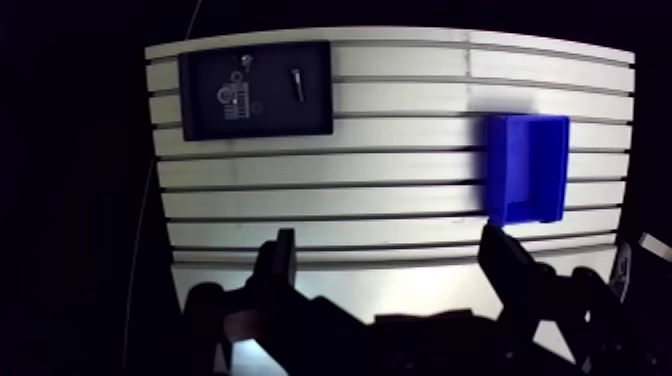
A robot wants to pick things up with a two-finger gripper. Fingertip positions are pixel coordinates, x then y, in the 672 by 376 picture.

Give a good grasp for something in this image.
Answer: [[211, 98], [271, 91]]

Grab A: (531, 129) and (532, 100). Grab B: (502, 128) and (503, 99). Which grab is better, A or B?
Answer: A

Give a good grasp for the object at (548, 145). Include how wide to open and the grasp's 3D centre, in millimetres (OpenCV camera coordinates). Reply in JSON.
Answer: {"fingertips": [[484, 148], [511, 173]], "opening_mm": 57, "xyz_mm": [242, -42, 486]}

